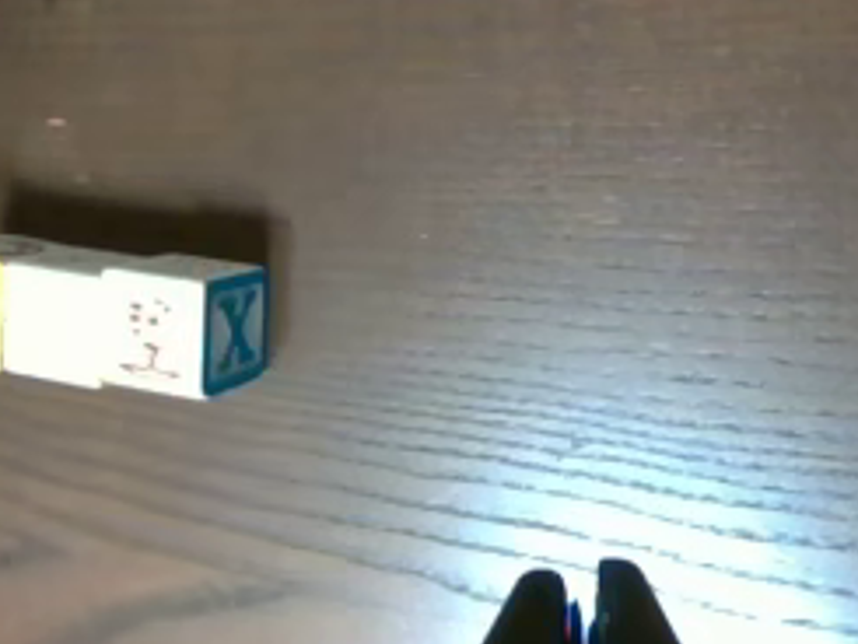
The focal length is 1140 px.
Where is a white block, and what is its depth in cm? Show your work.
Position in the image: (187, 302)
Edges: (106, 327), (264, 327)
Size in the image = 264 - 106 = 158 px
True size ~ 3.9 cm
Depth = focal length * true size / size in the image = 1140 * 3.9 / 158 = 28.1 cm
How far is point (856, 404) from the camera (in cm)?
26.1
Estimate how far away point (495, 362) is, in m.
0.288
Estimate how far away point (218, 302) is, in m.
0.284
